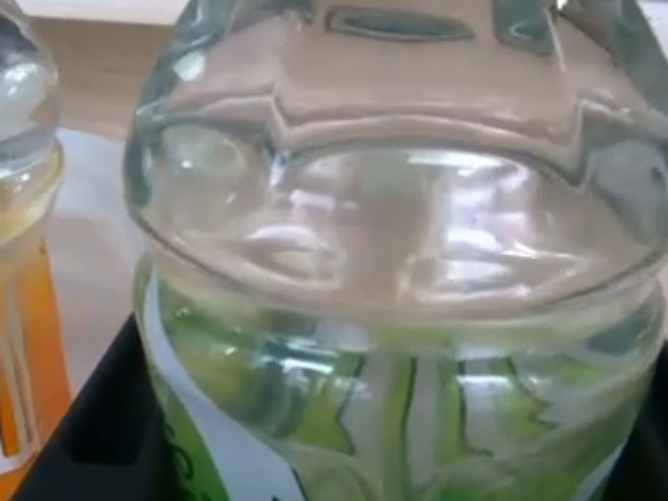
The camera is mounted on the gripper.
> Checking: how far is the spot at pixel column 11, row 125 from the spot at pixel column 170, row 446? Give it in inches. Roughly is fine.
2 in
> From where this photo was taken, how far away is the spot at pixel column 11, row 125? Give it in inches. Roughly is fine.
4 in
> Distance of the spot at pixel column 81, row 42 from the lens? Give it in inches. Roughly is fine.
14 in
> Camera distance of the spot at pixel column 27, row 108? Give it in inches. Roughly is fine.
4 in
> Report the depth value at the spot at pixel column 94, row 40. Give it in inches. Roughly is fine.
14 in
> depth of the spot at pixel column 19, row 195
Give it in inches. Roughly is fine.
4 in
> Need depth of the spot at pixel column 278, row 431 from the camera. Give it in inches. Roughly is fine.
3 in
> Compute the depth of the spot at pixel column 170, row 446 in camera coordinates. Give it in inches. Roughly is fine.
3 in
